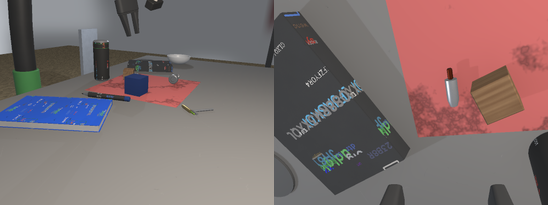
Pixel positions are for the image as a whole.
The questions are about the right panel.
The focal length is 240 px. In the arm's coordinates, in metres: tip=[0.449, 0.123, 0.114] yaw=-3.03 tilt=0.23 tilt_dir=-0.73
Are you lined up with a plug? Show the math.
Plug: pixel (452, 89)
Spot straight below the gripper: (467, 91)
Error right in the picture ≈ -0.015 m
Error up in the picture ≈ 0.007 m
Picture right, in the arm's axes = (cos(yaw), sin(yaw)) = (cos(-3.03), sin(-3.03)) = (-0.994, -0.111)
Picture up, in the arm's axes = (-sin(yaw), cos(yaw)) = (0.111, -0.994)
Move = error right * picture right + error up * picture up = -0.015 * (-0.994, -0.111) + 0.007 * (0.111, -0.994) = (0.016, -0.005) m
Target = tip + move = (0.449, 0.123) + (0.016, -0.005) = (0.465, 0.118) m
Length of the move = sqrt(0.016^2 + (-0.005)^2) = 0.017 m
Lined up (within 0.02 m)? 0.017 < 0.02, so yes
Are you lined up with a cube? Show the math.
Cube: pixel (496, 95)
Spot straight below the gripper: (467, 91)
Error right in the picture ≈ 0.027 m
Error up in the picture ≈ 0.010 m
Picture right, in the arm's axes = (cos(yaw), sin(yaw)) = (cos(-3.03), sin(-3.03)) = (-0.994, -0.111)
Picture up, in the arm's axes = (-sin(yaw), cos(yaw)) = (0.111, -0.994)
Move = error right * picture right + error up * picture up = 0.027 * (-0.994, -0.111) + 0.010 * (0.111, -0.994) = (-0.026, -0.013) m
Target = tip + move = (0.449, 0.123) + (-0.026, -0.013) = (0.423, 0.110) m
Length of the move = sqrt((-0.026)^2 + (-0.013)^2) = 0.029 m
Lined up (within 0.02 m)? 0.029 >= 0.02, so no
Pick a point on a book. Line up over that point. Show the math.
Book: pixel (317, 106)
Spot straight below the gripper: (467, 91)
Error right in the picture ≈ -0.163 m
Error up in the picture ≈ -0.015 m
Picture right, in the arm's axes = (cos(yaw), sin(yaw)) = (cos(-3.03), sin(-3.03)) = (-0.994, -0.111)
Picture up, in the arm's axes = (-sin(yaw), cos(yaw)) = (0.111, -0.994)
Move = error right * picture right + error up * picture up = -0.163 * (-0.994, -0.111) + (-0.015) * (0.111, -0.994) = (0.160, 0.033) m
Target = tip + move = (0.449, 0.123) + (0.160, 0.033) = (0.609, 0.156) m
Length of the move = sqrt(0.160^2 + 0.033^2) = 0.163 m
Lined up already (within 0.02 m)? 0.163 >= 0.02, so no
